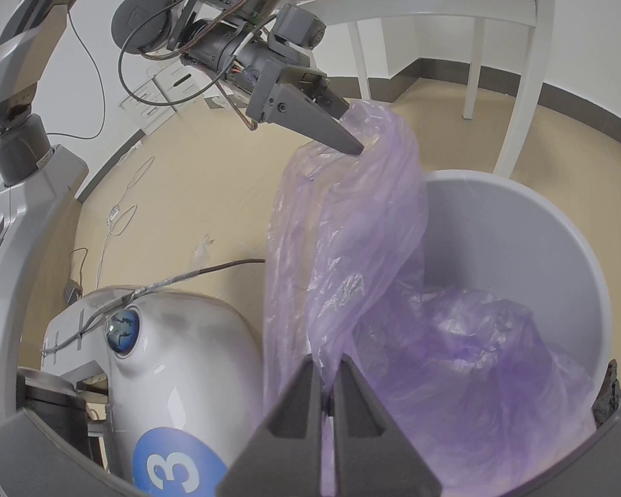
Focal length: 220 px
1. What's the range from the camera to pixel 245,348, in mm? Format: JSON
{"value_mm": 163}
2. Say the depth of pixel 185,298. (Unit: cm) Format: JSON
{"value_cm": 19.4}
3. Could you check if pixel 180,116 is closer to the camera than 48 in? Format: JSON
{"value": false}
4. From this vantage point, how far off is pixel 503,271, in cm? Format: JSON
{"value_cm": 18.4}
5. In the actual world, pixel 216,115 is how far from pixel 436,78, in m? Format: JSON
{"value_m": 1.253}
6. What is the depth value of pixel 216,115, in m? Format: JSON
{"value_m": 1.202}
